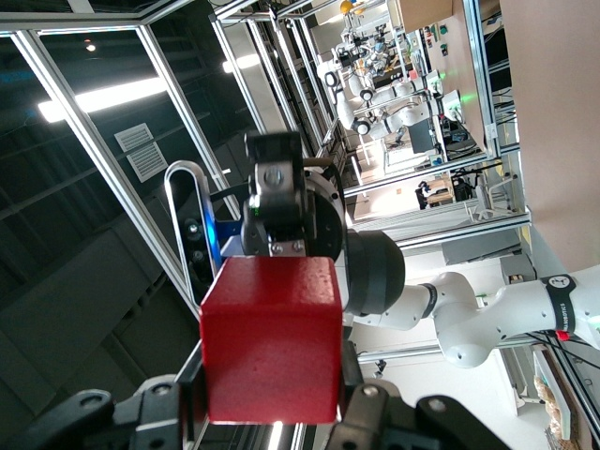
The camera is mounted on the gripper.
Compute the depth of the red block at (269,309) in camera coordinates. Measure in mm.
Around 125 millimetres
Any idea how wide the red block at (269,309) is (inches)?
Around 2 inches
